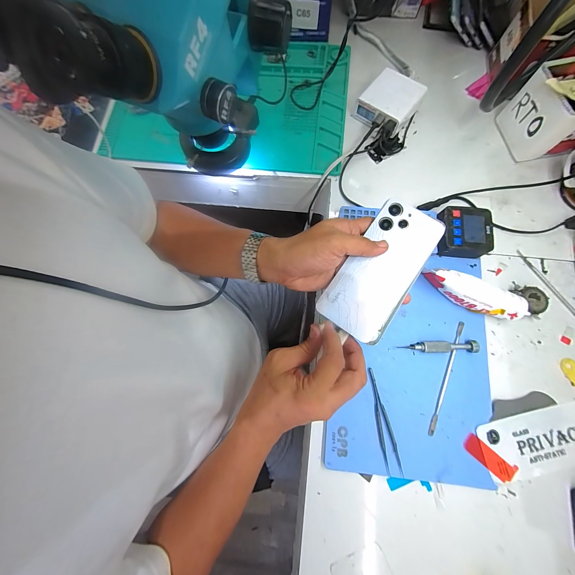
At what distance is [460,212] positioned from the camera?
0.371 meters

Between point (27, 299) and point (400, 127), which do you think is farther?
point (400, 127)

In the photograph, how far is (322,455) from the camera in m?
0.333

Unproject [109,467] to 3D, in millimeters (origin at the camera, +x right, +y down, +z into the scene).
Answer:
(-133, 135, 186)

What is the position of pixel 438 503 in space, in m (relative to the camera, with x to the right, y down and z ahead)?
(0.192, 0.276, 0.318)

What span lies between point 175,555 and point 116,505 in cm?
13.2

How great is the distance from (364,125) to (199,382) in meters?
0.506

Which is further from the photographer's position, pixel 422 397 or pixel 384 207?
pixel 422 397

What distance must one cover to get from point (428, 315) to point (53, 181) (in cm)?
44.7

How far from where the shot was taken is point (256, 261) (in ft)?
0.990

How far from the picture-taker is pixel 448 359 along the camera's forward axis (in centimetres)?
34.9

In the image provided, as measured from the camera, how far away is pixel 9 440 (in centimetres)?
13.9

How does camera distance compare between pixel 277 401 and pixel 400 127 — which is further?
pixel 400 127

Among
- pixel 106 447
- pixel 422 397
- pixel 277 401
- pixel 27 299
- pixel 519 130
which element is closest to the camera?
pixel 27 299

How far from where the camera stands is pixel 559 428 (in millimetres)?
335

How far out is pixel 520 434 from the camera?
0.331 metres

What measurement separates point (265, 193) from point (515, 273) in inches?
17.40

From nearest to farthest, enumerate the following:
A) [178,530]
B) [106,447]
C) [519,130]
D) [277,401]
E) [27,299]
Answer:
1. [27,299]
2. [106,447]
3. [277,401]
4. [178,530]
5. [519,130]

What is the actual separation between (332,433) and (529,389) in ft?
0.927

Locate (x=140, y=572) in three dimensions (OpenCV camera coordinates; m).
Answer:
(-0.141, 0.274, 0.239)

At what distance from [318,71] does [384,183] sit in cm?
26.7

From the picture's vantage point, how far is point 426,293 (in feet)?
1.221

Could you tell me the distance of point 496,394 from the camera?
34.5 cm
